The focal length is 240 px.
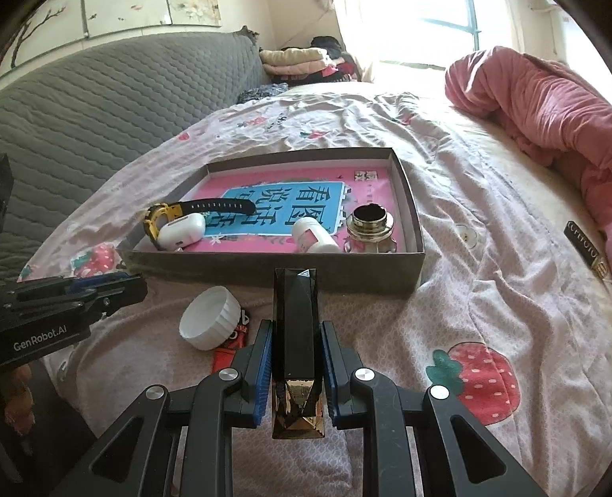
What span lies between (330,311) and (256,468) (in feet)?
0.385

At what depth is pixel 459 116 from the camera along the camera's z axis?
632mm

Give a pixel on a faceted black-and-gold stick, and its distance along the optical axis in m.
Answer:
[297, 322], 0.106 m

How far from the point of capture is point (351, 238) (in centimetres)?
18.5

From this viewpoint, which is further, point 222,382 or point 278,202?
point 278,202

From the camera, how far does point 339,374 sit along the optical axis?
0.077 metres

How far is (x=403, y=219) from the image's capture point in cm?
21.9

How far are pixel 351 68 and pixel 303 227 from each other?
7.986 ft

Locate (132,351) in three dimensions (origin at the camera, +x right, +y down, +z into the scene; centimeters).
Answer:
(-15.1, 8.7, 16.0)

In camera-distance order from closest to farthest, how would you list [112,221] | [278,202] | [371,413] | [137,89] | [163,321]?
1. [371,413]
2. [163,321]
3. [278,202]
4. [112,221]
5. [137,89]

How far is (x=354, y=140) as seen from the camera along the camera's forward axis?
44.2cm

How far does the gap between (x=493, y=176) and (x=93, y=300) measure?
0.512 m

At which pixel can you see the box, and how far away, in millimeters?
[264,266], 177 millimeters

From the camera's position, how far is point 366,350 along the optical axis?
142 millimetres

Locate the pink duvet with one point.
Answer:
[541, 96]

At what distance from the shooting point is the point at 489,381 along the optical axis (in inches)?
3.97

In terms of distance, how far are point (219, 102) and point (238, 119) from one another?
55.3cm

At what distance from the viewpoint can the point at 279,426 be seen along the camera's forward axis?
8.1cm

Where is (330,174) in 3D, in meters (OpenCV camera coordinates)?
(0.033, -0.103, 0.329)

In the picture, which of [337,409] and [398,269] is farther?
[398,269]
